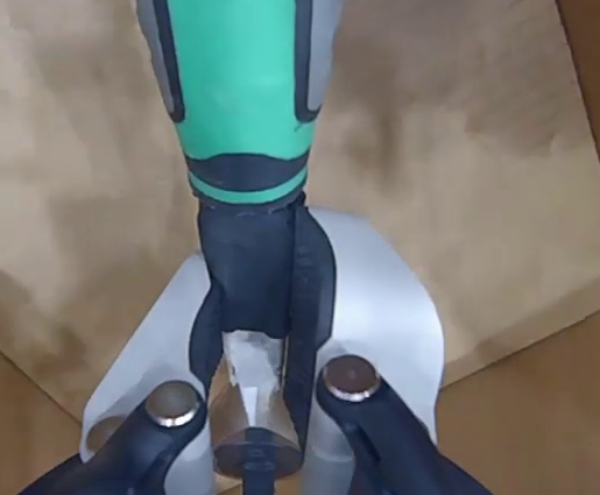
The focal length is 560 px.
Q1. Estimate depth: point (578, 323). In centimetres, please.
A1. 24.3 cm

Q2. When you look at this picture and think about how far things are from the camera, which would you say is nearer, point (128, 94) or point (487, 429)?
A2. point (128, 94)

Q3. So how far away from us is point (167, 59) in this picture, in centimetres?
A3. 7.4 cm

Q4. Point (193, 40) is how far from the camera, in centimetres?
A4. 7.0 cm

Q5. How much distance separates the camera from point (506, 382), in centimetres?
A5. 24.1 cm

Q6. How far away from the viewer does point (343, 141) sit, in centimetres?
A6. 18.0 cm

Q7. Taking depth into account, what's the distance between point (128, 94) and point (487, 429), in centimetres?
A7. 18.6 cm

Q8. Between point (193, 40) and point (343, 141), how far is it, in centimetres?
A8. 11.3 cm

